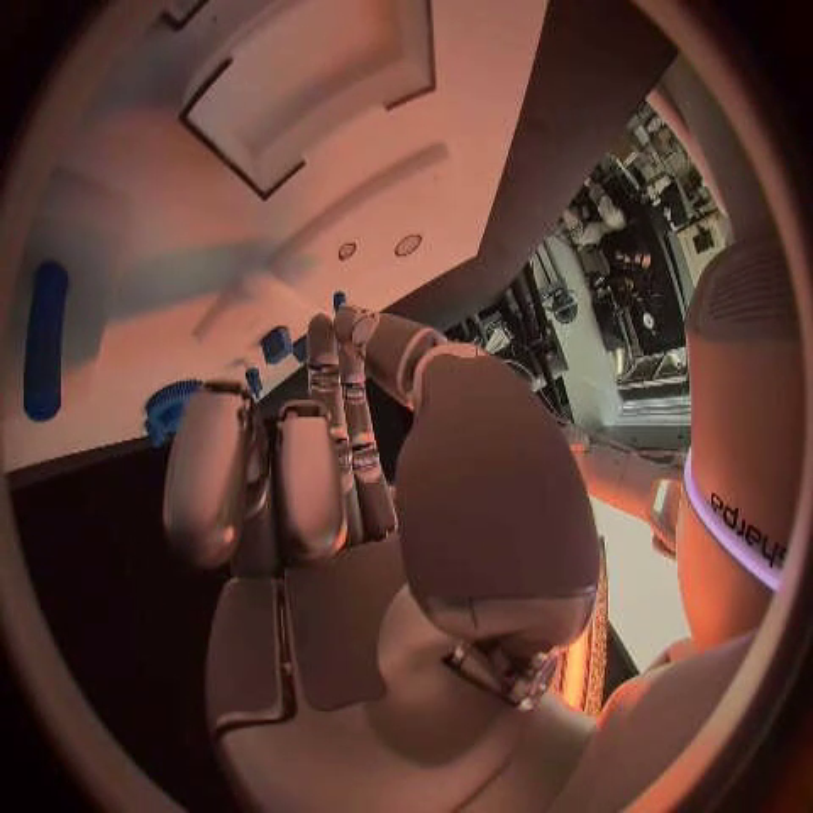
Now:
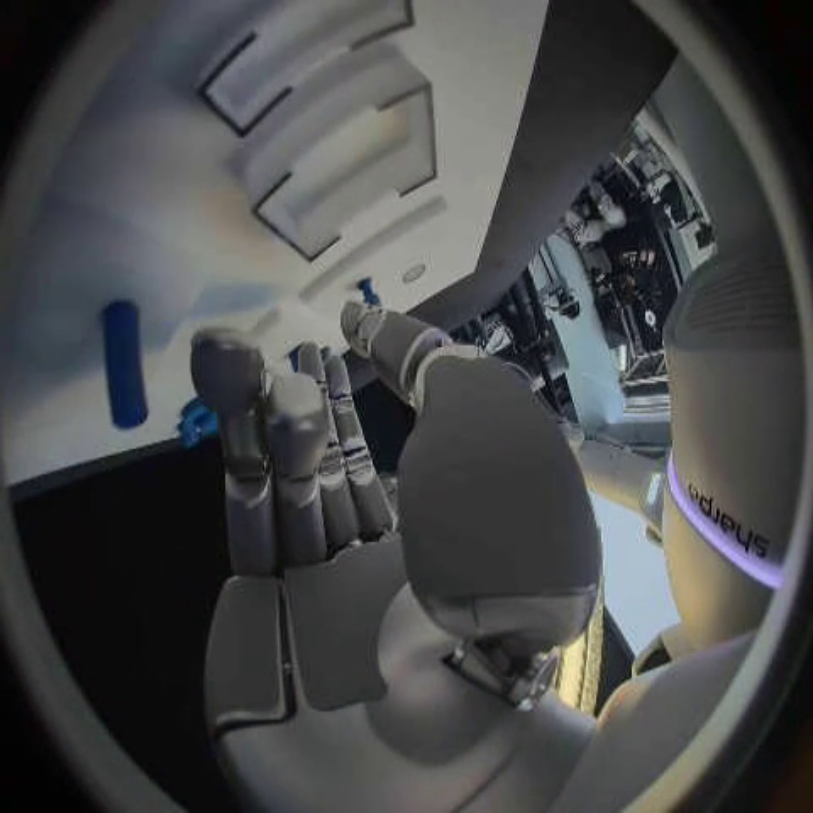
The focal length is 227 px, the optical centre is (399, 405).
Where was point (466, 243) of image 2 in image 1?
[469, 215]
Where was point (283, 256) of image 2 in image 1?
[240, 205]
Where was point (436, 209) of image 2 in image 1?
[436, 155]
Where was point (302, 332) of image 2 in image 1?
[274, 313]
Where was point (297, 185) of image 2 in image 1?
[240, 80]
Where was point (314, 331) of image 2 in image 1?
[288, 312]
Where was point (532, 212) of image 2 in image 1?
[542, 188]
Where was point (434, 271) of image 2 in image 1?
[432, 248]
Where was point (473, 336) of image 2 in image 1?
[471, 335]
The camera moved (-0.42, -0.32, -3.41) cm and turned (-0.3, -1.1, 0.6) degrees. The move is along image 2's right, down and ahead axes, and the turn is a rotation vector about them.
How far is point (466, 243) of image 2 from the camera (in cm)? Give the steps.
Match in image 1: (469, 215)
Lens distortion: too large to triangulate
Depth by eye ≈ 19.2 cm
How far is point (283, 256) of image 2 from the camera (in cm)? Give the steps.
Match in image 1: (240, 205)
Lens distortion: too large to triangulate
Depth by eye ≈ 10.2 cm
